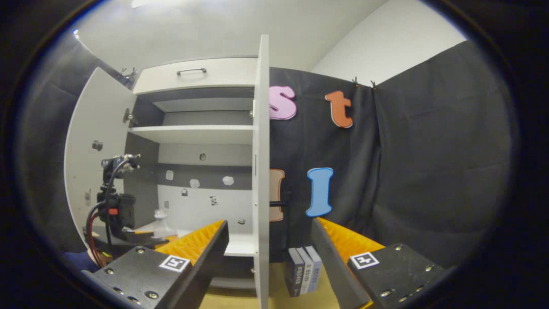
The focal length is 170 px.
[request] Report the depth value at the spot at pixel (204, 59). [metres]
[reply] ~0.495 metres.
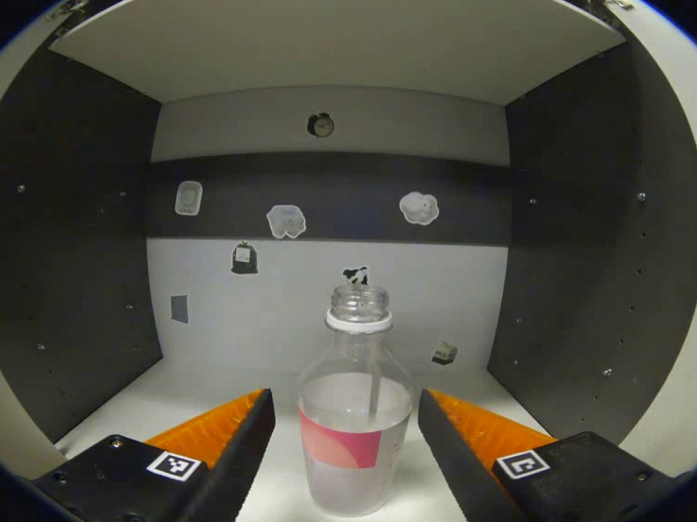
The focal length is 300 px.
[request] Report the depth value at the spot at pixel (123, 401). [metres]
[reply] ~0.232 metres.
